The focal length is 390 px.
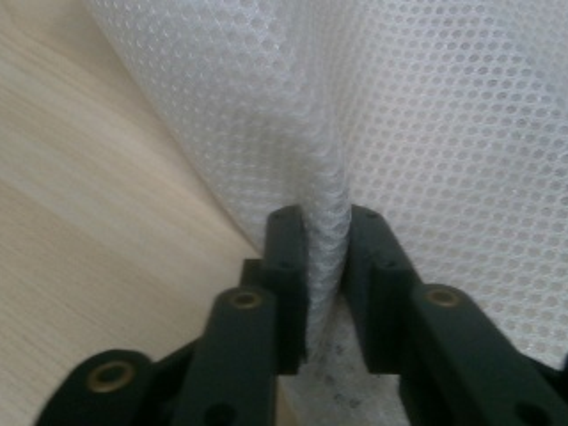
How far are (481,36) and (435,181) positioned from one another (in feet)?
0.191

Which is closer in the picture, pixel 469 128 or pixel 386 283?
pixel 386 283

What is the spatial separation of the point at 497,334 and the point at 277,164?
0.063 meters

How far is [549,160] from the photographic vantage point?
11.3cm

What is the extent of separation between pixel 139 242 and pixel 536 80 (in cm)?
13.7

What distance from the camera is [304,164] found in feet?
0.316

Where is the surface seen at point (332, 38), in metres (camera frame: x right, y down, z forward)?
(0.018, -0.063, 0.138)

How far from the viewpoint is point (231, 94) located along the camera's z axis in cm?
9.5

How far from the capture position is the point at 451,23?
137mm

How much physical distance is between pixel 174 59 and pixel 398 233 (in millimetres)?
78

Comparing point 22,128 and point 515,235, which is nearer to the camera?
point 515,235

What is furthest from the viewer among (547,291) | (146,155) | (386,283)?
(146,155)

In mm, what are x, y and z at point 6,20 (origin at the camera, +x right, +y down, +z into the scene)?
(-108, -75, 150)

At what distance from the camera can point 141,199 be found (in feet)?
0.420

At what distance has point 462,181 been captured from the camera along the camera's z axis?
0.373 ft

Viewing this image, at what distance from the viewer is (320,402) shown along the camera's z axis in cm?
9.1

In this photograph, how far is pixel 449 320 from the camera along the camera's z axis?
64mm
